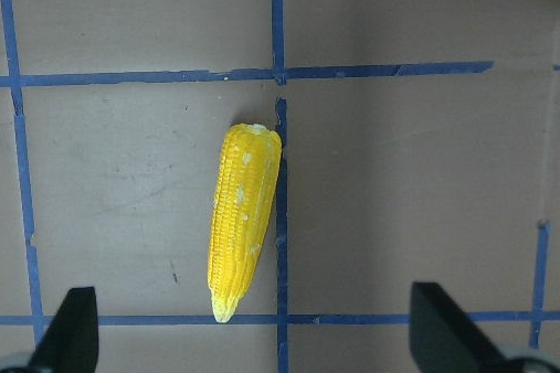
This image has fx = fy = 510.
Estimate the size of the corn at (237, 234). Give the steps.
Physical size ≈ 18.3 cm
Endpoints: (224, 321), (255, 125)
Size in pixels = √((255 - 224)² + (321 - 125)²) = 198 px
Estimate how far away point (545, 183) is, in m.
0.46
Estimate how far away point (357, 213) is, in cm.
47.8
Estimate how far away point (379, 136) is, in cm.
46.3
